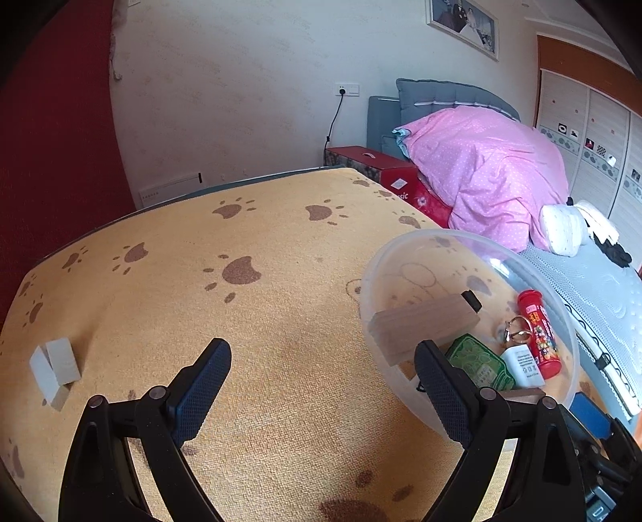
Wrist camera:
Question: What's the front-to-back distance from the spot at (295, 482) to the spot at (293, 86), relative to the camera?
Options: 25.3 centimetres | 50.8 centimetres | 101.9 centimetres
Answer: 101.9 centimetres

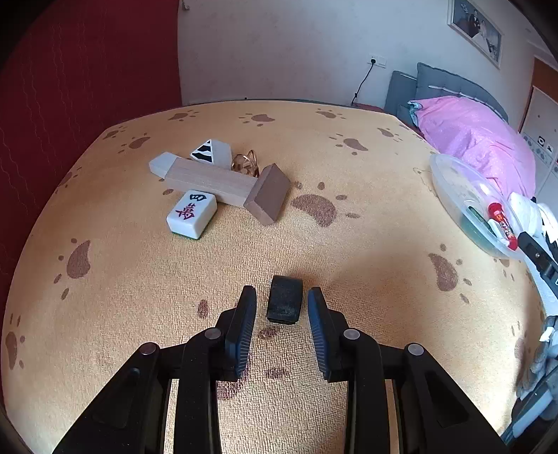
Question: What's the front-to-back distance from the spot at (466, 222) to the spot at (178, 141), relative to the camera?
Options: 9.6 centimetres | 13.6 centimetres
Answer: 9.6 centimetres

